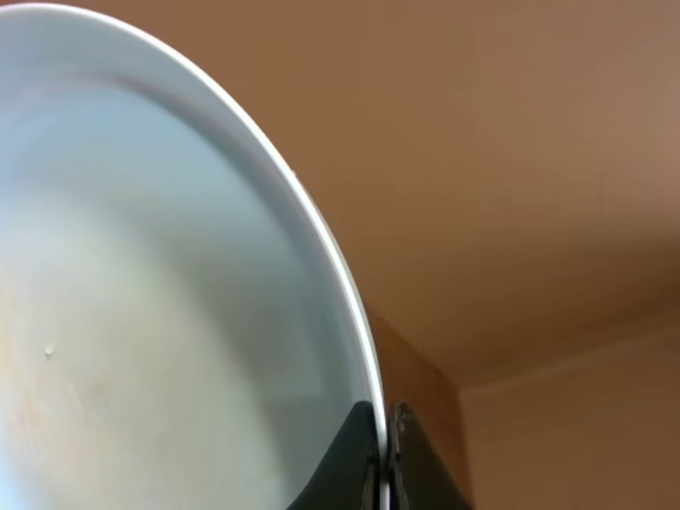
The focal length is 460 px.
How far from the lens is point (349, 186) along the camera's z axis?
58.2 centimetres

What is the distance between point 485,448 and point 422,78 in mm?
644

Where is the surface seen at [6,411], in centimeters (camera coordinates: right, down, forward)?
(-10.1, 4.8, 14.9)

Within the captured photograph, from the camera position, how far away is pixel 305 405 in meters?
0.102

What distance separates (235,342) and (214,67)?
0.445m

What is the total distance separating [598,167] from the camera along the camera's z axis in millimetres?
535

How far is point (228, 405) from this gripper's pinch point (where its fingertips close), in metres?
0.038

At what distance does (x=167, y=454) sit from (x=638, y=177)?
0.610 m

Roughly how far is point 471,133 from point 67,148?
0.463 meters

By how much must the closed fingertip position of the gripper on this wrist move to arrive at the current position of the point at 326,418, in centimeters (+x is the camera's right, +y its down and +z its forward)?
(-1.1, 0.1, 0.6)

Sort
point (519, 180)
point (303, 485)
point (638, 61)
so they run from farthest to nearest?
point (519, 180) > point (638, 61) > point (303, 485)

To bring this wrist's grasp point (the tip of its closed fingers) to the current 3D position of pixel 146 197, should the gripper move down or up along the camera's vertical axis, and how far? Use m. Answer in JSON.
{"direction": "up", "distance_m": 0.049}

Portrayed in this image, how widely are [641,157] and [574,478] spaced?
50.1 cm

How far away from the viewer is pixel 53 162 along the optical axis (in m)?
0.131

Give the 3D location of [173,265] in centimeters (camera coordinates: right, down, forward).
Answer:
(-4.0, 0.3, 11.6)

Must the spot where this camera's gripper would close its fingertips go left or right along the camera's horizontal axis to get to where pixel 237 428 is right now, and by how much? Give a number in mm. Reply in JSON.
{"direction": "left", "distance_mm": 32}

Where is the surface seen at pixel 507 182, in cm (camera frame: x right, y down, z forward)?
(21.1, -9.2, 56.1)

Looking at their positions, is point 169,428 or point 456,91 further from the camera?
point 456,91

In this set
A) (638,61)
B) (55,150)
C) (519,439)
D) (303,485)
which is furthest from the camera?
(519,439)

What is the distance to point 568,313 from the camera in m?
0.738

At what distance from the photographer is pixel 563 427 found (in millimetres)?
745

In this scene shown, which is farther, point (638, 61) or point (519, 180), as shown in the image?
point (519, 180)

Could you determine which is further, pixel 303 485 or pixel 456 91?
pixel 456 91

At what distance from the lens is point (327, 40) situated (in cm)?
45.8

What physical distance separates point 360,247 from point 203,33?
327 millimetres

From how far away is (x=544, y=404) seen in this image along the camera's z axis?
78.5cm

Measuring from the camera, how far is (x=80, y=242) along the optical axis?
5.11 inches
